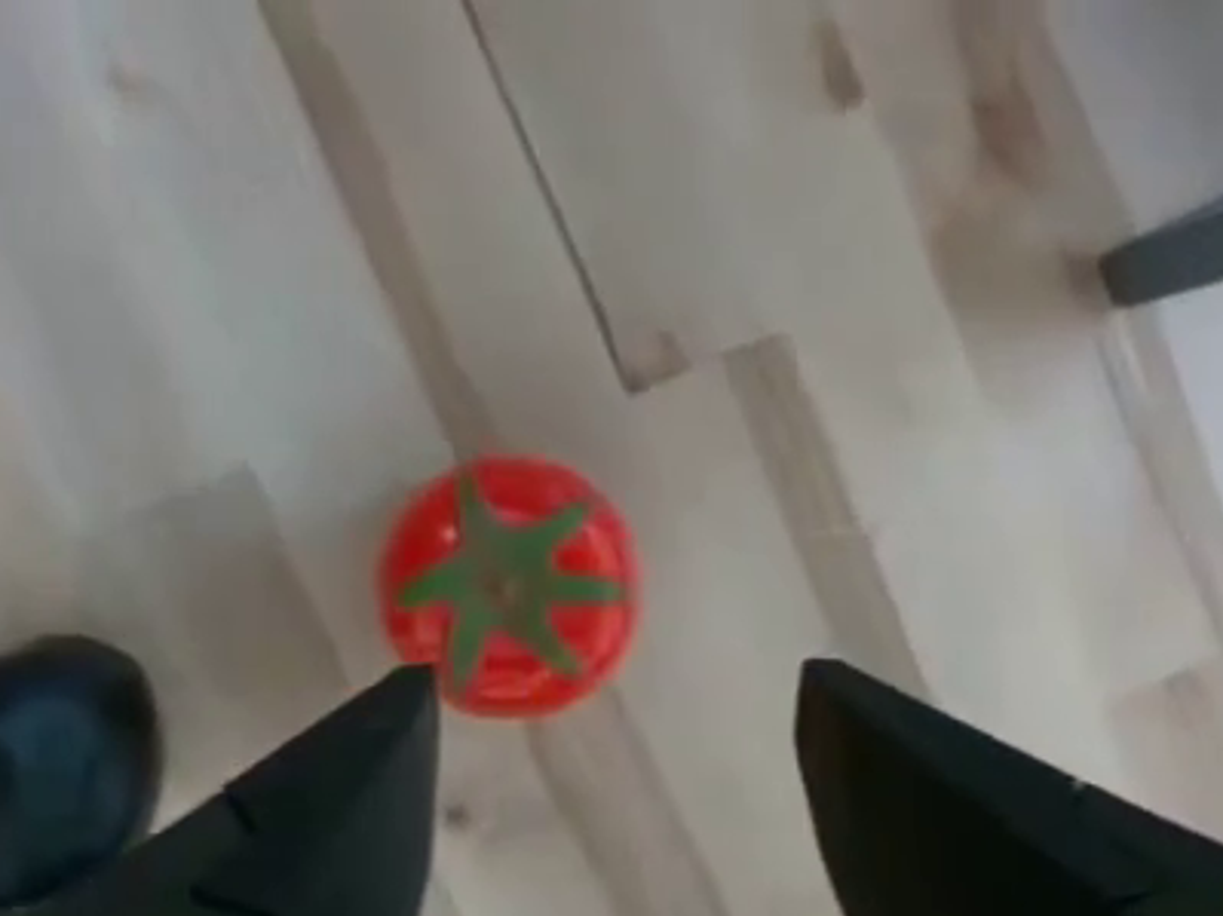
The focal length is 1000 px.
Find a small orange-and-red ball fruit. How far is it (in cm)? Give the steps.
Location: (507, 580)
Edges: (417, 492), (604, 678)
Apparent size = √((604 - 417)² + (678 - 492)²) = 264 px
Real size ≈ 5.2 cm
Distance = focal length × real size / apparent size = 1000 × 5.2 / 264 = 19.7 cm
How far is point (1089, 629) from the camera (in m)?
0.263
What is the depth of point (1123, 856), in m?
0.064
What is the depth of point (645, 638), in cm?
24.3
